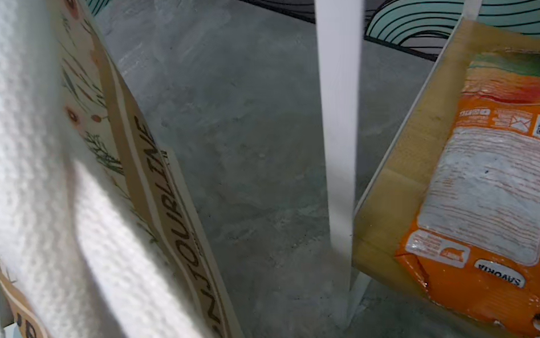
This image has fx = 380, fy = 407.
distance from camera to the strap @ (x=32, y=184) (cm)? Answer: 6.7 centimeters
Checking: how far is the spot at (x=442, y=133) from my camera right now (cm)? Answer: 23.7 centimeters
Give me the difference in range between the spot at (x=482, y=71) and the spot at (x=346, y=214), the first being farther. Give it in cm. Answer: 6.7 centimeters
